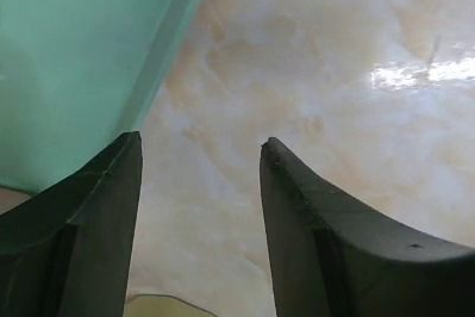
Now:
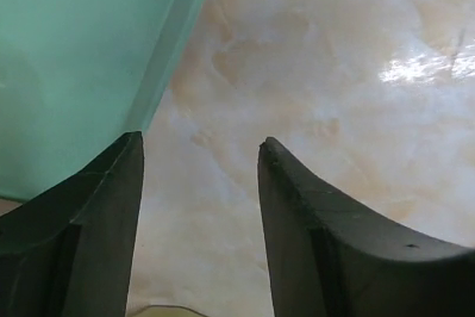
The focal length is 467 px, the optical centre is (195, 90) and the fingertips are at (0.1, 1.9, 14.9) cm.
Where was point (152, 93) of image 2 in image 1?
[147, 90]
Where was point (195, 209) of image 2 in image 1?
[185, 200]
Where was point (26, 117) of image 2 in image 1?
[26, 109]
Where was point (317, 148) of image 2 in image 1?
[302, 144]
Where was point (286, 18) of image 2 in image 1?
[275, 21]
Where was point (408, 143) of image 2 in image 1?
[387, 142]
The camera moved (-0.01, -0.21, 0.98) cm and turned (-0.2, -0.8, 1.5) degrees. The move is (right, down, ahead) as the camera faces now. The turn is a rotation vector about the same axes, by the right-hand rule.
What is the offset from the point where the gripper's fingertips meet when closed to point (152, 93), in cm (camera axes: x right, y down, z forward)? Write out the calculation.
Same point in image 1: (147, 90)
Lens distortion: small
Corrected for the turn = (147, 90) rotated by (0.2, 0.8, -1.5) degrees = (154, 90)
Shift in y = 90 − 93 = -3 px, too small to triangulate
Estimated depth ≈ 18.1 cm
Right of the camera = (x − centre x) × depth ÷ focal length = (152 − 195) × 18.1 ÷ 467 = -1.7 cm
Down from the camera = (y − centre y) × depth ÷ focal length = (93 − 90) × 18.1 ÷ 467 = 0.1 cm
From the fingertips = (right, down, depth) − fingertips = (-1.7, 0.1, 18.1) − (0.1, 1.9, 14.9) = (-1.8, -1.8, 3.2) cm
Is that point where the fingertips would close? no
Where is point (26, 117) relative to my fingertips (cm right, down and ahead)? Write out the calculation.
Same point in image 1: (26, 109)
Lens distortion: small
Corrected for the turn = (26, 109) rotated by (0.2, 0.8, -1.5) degrees = (34, 112)
Shift in x = 34 − 26 = 8 px, too small to triangulate
Estimated depth ≈ 20.6 cm
Right of the camera = (x − centre x) × depth ÷ focal length = (26 − 195) × 20.6 ÷ 467 = -7.5 cm
Down from the camera = (y − centre y) × depth ÷ focal length = (117 − 90) × 20.6 ÷ 467 = 1.2 cm
From the fingertips = (right, down, depth) − fingertips = (-7.5, 1.2, 20.6) − (0.1, 1.9, 14.9) = (-7.6, -0.7, 5.7) cm
Is that point where the fingertips would close? no
